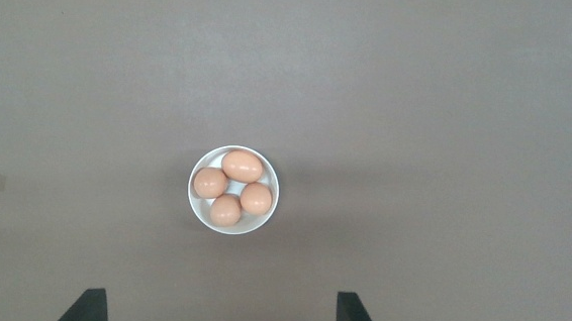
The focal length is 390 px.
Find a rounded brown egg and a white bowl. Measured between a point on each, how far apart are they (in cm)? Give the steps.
Rounded brown egg: pixel (211, 182), depth ≈ 51.2 cm
White bowl: pixel (250, 222), depth ≈ 52.7 cm
Difference across the image ≈ 7.5 cm
Depth difference = 52.7 - 51.2 = 1.5 cm
Straight-line distance = √(difference across the image² + depth difference²) = √(7.5² + 1.5²) = 7.6 cm
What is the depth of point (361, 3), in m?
0.53
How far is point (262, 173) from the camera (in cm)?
52.6
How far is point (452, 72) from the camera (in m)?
0.54
